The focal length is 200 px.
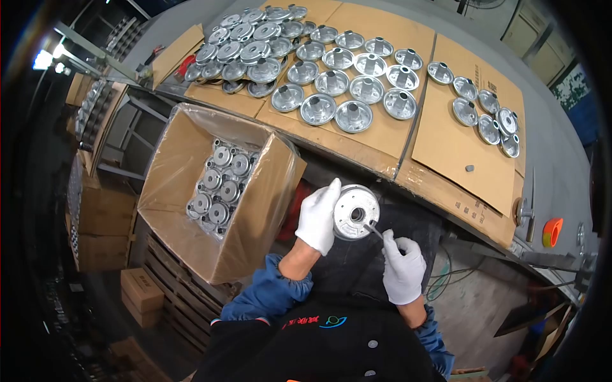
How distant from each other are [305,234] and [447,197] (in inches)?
14.72

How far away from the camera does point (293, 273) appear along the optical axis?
298 mm

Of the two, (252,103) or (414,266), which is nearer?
(414,266)

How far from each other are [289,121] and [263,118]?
0.080 meters

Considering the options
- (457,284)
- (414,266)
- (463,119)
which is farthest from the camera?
(457,284)

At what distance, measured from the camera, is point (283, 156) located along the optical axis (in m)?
0.492

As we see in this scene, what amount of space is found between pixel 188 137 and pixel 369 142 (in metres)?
0.635

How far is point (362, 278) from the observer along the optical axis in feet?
1.196

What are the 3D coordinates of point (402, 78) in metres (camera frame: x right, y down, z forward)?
(0.265, -0.303, 0.437)

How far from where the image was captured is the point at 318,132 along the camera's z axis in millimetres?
481

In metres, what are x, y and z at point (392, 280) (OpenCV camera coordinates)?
(0.140, 0.153, 0.276)

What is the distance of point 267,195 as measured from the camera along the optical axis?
0.496 metres

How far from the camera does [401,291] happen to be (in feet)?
0.843

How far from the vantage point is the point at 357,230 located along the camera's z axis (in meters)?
0.296

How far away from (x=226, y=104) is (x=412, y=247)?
0.630 meters

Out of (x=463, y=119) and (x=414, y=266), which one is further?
(x=463, y=119)

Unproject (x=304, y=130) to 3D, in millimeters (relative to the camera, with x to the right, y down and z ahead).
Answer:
(-5, -146, 491)

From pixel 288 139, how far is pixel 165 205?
558mm

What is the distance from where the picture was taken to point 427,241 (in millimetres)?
492

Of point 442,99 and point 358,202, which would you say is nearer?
point 358,202

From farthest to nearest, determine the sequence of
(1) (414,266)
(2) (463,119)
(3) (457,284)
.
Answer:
(3) (457,284) > (2) (463,119) > (1) (414,266)

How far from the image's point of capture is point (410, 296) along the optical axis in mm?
259

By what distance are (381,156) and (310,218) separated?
0.271 metres
